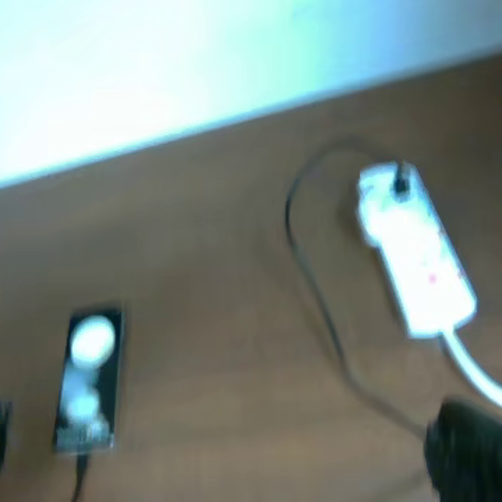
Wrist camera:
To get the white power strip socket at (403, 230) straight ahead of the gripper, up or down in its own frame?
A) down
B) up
A
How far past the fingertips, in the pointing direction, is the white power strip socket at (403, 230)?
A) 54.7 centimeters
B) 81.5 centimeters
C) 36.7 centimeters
C
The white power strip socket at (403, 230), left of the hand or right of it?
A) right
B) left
A
